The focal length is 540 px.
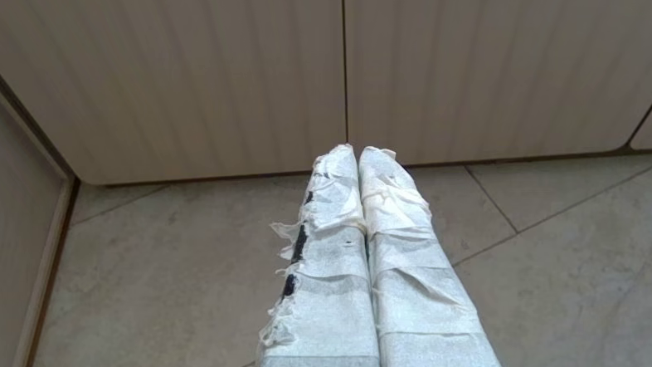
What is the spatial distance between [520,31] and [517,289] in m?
0.36

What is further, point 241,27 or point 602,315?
point 602,315

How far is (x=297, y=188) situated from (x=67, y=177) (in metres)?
0.38

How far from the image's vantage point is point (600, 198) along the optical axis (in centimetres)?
84.3

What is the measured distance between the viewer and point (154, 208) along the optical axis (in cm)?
87.2

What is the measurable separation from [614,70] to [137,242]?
71.7 centimetres

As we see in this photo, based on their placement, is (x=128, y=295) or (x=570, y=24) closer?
(x=570, y=24)

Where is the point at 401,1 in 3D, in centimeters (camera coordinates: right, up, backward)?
(8.1, 19.5, -58.3)

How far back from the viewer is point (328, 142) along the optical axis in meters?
0.79

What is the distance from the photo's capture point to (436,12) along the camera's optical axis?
0.60 metres

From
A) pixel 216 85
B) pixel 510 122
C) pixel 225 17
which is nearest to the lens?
pixel 225 17

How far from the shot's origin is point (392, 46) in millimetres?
638

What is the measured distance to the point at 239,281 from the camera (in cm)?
78.9

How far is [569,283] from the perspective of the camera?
2.518ft

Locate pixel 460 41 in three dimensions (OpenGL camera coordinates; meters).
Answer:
(0.158, 0.166, -0.639)

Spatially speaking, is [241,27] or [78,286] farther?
[78,286]

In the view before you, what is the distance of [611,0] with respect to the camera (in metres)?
0.60

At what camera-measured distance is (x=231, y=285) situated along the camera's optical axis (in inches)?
30.94

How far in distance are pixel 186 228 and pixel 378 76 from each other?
39.0 cm

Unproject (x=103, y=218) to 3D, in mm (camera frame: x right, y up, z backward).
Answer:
(-363, -58, -866)

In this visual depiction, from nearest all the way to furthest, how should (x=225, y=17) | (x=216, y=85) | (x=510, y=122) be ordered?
(x=225, y=17) < (x=216, y=85) < (x=510, y=122)

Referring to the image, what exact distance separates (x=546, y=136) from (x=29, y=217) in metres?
0.76

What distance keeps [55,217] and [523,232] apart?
0.72m
